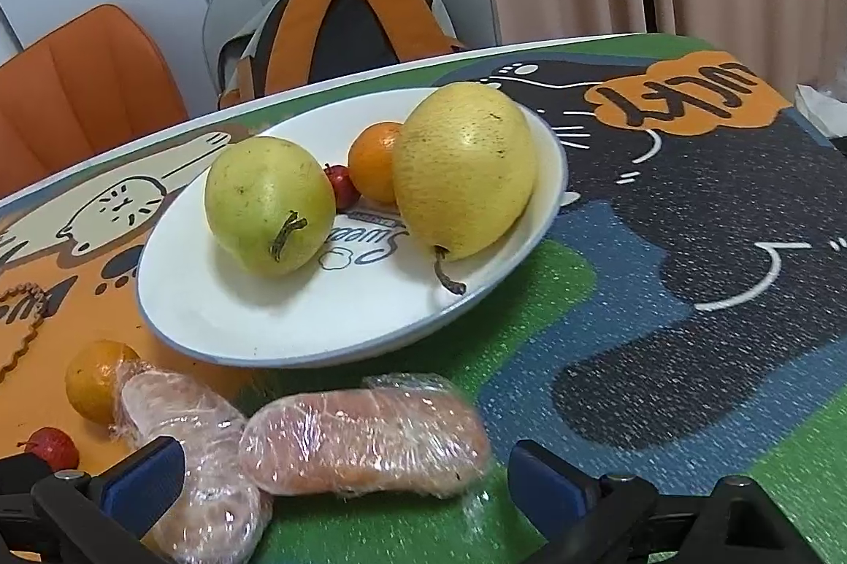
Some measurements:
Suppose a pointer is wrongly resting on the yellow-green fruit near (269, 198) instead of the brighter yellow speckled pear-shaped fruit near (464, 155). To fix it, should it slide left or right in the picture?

Right

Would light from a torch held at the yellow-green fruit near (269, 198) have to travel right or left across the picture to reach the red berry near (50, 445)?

Left

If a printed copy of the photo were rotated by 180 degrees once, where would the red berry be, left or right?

Right

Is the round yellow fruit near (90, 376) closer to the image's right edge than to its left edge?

No

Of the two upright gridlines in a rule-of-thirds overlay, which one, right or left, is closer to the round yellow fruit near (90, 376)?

Left

